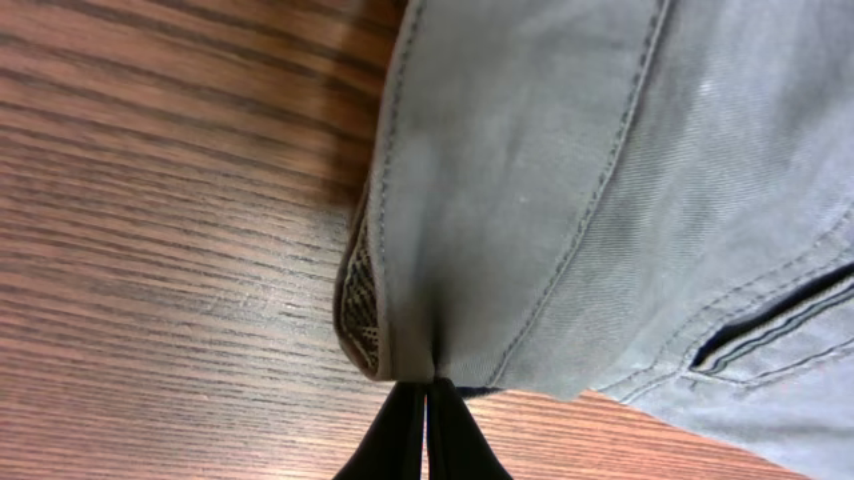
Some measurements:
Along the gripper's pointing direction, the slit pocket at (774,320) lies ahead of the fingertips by 4.2 cm.
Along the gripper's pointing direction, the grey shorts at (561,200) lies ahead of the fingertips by 3.2 cm.
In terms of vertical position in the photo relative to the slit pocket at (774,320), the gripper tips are further down.
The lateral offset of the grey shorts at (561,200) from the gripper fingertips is 3.4 cm to the right.
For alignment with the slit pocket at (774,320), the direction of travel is right.
